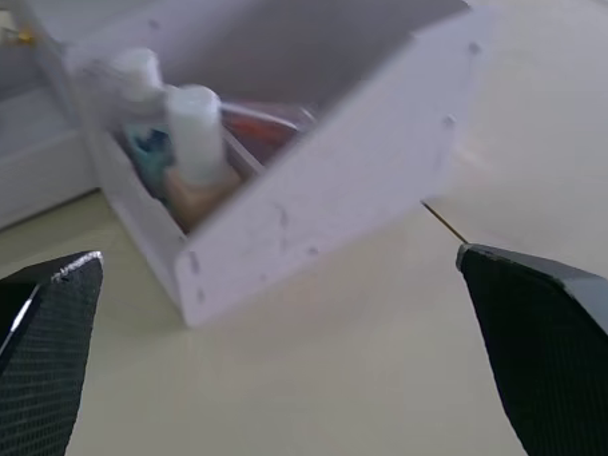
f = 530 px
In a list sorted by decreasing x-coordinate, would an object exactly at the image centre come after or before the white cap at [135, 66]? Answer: before
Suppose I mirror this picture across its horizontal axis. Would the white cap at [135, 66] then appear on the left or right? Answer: left
